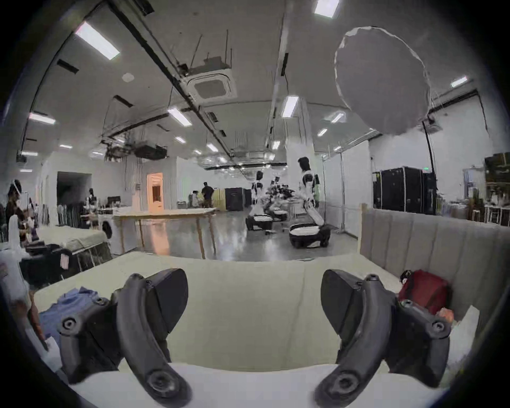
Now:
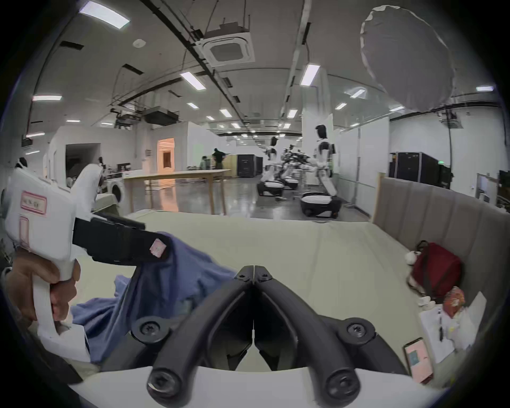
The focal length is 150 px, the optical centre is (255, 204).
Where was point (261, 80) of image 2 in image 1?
[245, 113]
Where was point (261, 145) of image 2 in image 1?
[248, 177]
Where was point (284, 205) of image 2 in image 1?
[274, 238]
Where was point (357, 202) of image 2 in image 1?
[346, 226]
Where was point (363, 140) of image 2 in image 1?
[345, 166]
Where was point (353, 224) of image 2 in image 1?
[338, 259]
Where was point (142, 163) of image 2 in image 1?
[132, 197]
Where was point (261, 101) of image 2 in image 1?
[246, 134]
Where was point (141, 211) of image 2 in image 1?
[132, 254]
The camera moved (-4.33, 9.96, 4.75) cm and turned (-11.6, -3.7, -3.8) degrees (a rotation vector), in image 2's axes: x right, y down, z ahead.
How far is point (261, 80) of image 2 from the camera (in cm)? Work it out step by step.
Match in image 1: (245, 113)
Lens distortion: too large to triangulate
Depth ~ 546.2 cm
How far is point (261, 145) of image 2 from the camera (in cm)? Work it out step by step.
Match in image 1: (248, 177)
Lens distortion: small
With the camera's turn undone = (248, 177) rotated by (11.6, 3.7, 3.8) degrees = (261, 144)
Shift in y = 144 - 145 = -1 px, too small to triangulate
Depth ~ 787.0 cm
